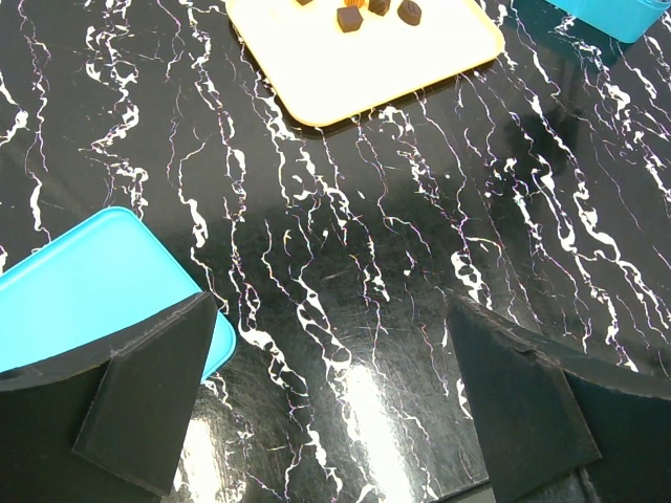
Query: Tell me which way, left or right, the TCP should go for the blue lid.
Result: left
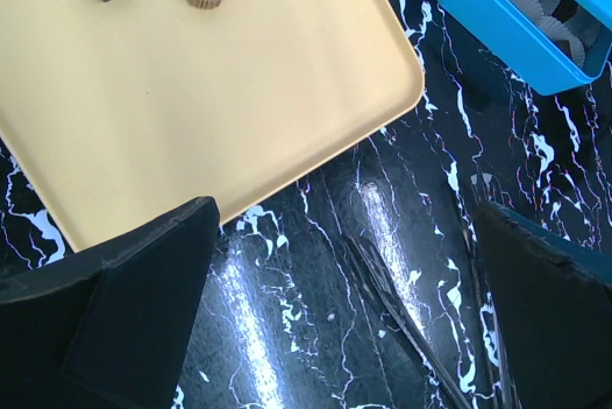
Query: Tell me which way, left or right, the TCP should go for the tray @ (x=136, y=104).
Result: left
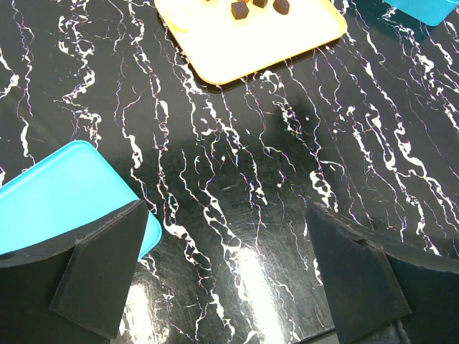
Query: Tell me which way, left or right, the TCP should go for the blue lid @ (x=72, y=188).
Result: left
